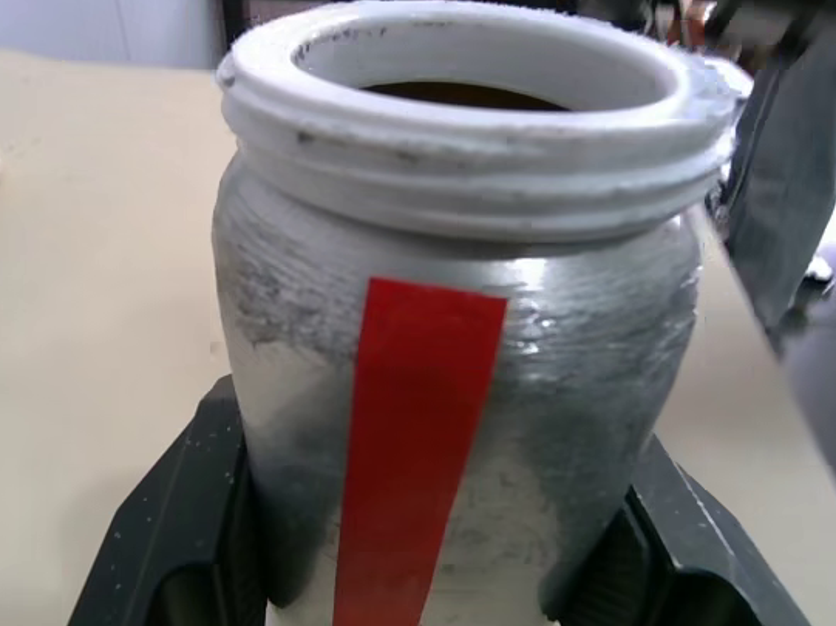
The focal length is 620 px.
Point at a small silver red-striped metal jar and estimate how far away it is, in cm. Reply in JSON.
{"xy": [377, 217], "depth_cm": 5.0}
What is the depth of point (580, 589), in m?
0.072
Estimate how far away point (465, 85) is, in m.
0.068
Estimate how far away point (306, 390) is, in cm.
5.5
